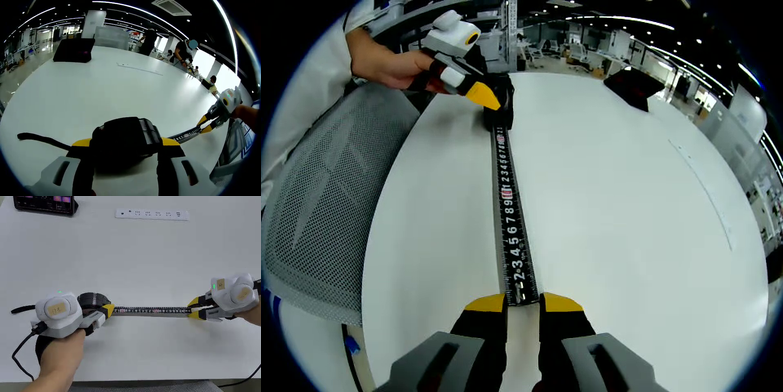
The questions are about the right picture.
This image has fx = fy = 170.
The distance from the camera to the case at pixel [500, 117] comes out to 233 millimetres.
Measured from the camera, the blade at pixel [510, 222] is 159 millimetres away.
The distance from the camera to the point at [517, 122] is 270 millimetres.
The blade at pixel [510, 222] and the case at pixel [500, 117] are 168 millimetres apart.
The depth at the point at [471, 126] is 267 millimetres.
